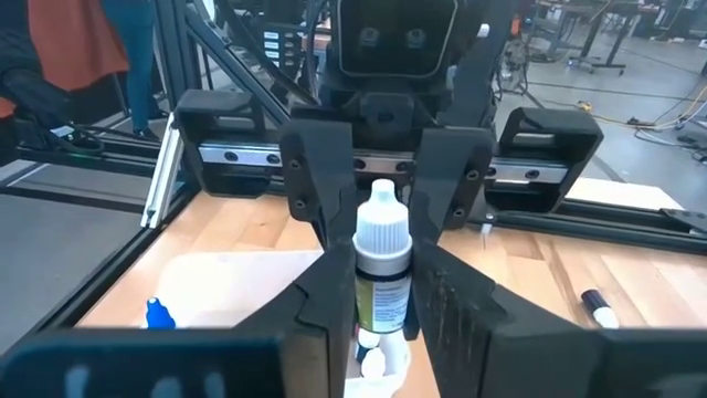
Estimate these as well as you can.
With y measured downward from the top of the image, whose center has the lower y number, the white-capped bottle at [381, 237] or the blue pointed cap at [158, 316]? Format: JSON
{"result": "the white-capped bottle"}
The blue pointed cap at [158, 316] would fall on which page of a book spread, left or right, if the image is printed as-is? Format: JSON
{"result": "left"}
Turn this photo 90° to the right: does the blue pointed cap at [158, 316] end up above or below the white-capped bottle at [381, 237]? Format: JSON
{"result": "above"}
